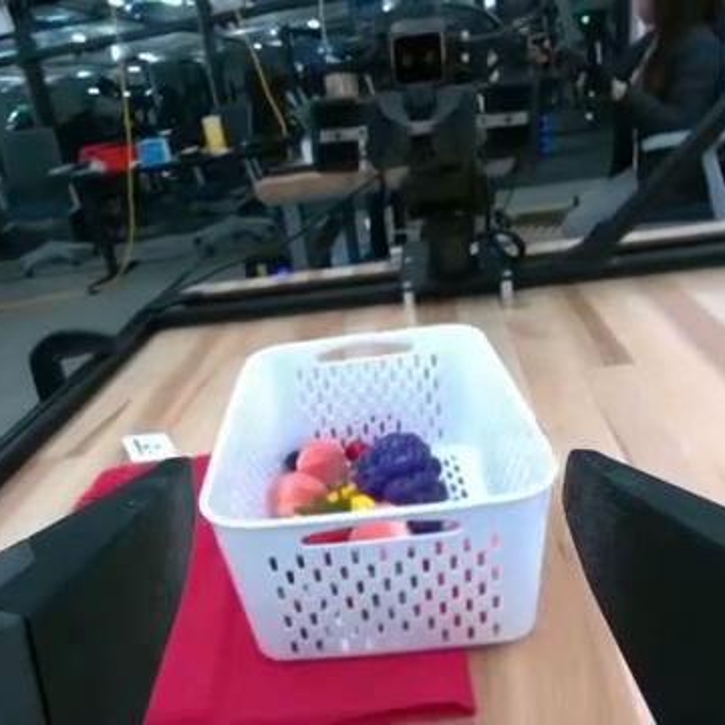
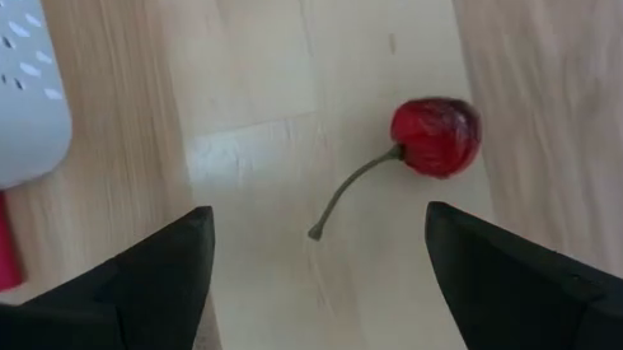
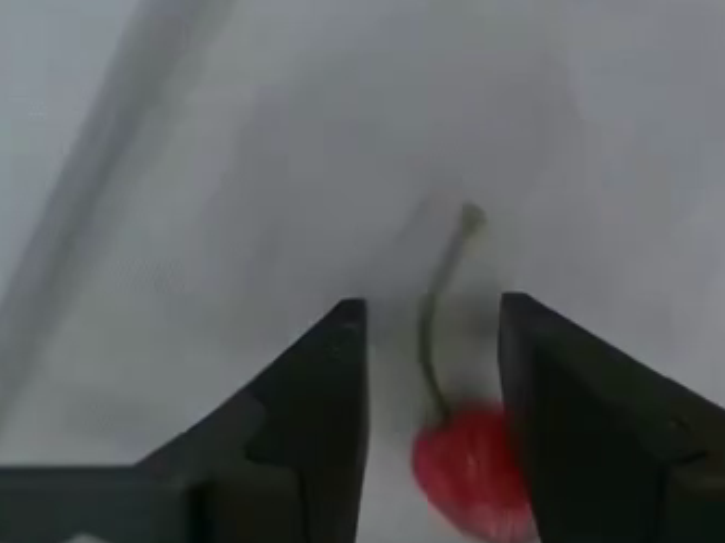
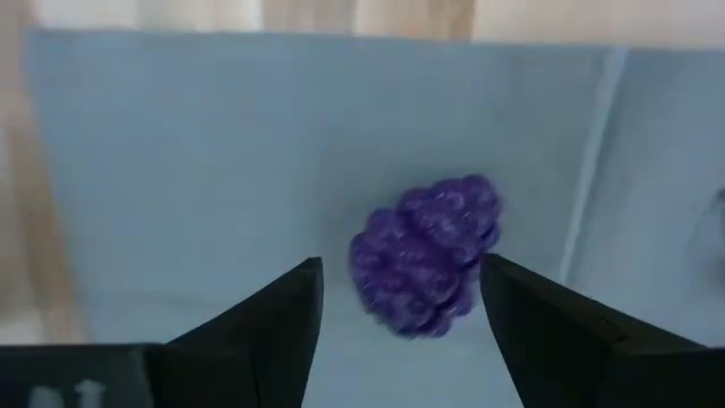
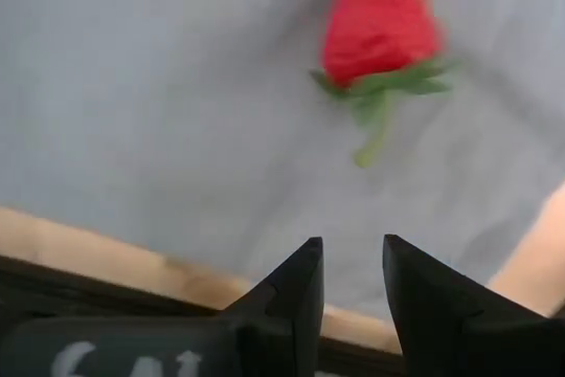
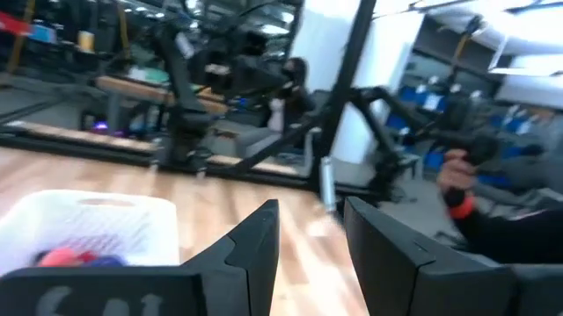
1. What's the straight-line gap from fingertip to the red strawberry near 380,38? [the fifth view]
My estimate: 6.4 cm.
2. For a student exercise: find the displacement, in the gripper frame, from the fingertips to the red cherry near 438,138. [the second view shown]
The fingertips need to go 3.3 cm right, 2.0 cm up and 1.1 cm forward.
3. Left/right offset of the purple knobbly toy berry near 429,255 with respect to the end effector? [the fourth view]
1.3 cm right.
